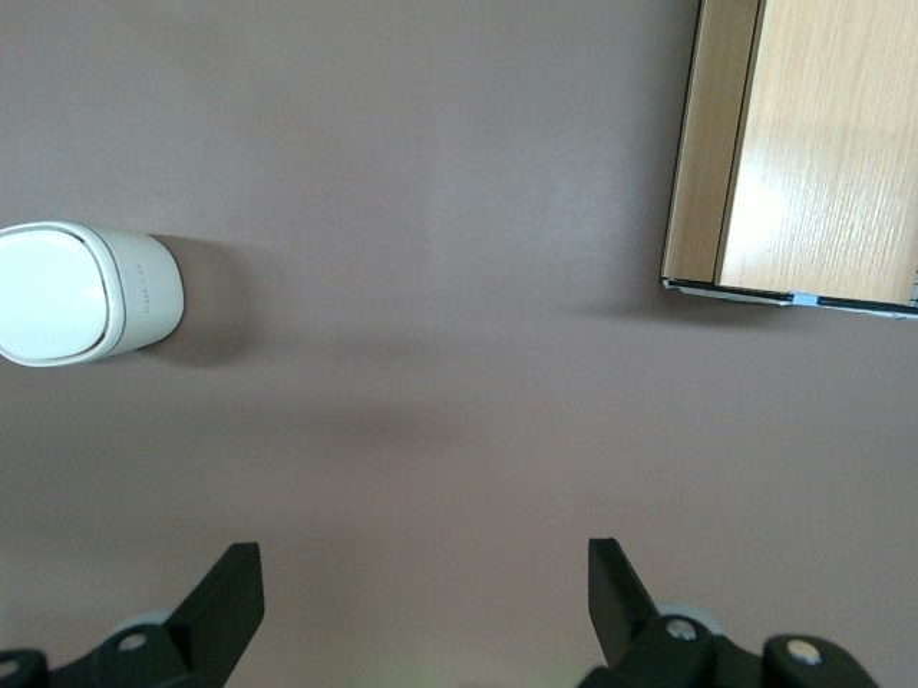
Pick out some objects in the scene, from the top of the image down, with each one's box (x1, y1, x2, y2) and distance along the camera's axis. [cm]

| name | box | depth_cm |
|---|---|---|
| light wooden cabinet | [663, 0, 918, 312] | 42.2 |
| white trash can | [0, 221, 184, 367] | 49.0 |

